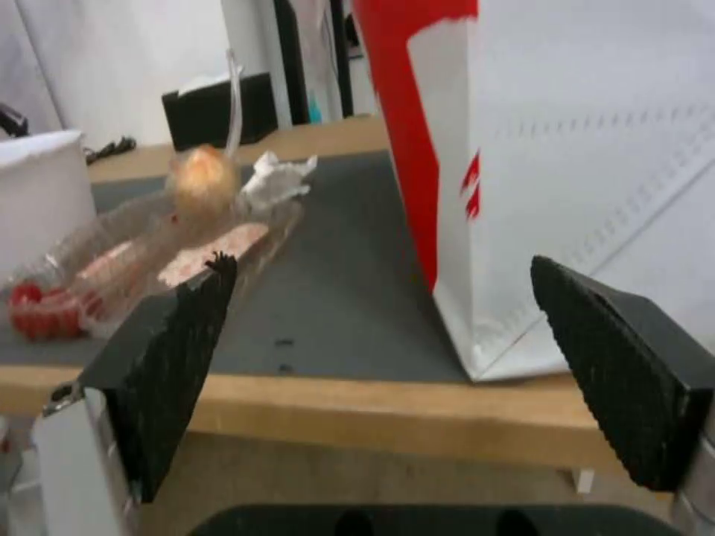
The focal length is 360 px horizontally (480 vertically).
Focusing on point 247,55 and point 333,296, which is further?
point 247,55

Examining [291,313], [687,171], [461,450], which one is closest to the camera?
[687,171]

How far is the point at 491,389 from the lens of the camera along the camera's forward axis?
19.2 centimetres

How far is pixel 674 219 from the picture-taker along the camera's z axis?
0.154m

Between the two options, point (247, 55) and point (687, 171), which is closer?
point (687, 171)

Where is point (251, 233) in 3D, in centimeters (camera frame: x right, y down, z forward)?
(-11.0, -2.6, 37.4)

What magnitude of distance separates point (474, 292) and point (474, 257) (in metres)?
0.014

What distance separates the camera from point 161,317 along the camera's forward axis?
0.089m

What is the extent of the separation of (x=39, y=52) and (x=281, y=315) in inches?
43.75

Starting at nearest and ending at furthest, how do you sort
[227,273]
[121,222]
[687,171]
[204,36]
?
[227,273] → [687,171] → [121,222] → [204,36]

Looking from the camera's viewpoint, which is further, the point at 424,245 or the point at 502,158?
the point at 424,245

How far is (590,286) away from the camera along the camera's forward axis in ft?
0.329

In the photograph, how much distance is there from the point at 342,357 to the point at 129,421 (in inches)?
6.36

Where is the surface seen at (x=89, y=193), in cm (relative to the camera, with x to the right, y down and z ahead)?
(-33.7, -6.9, 45.1)

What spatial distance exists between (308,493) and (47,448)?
1.132 meters

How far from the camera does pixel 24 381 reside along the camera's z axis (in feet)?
0.871

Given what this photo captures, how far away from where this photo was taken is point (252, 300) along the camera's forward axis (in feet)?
0.969

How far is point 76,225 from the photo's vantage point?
0.424 m

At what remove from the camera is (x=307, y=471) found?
113.4 centimetres

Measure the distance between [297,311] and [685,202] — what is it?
0.744 feet

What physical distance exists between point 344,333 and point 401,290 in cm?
5.4

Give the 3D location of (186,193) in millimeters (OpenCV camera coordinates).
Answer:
(-209, -68, 441)

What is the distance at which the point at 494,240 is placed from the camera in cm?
17.3
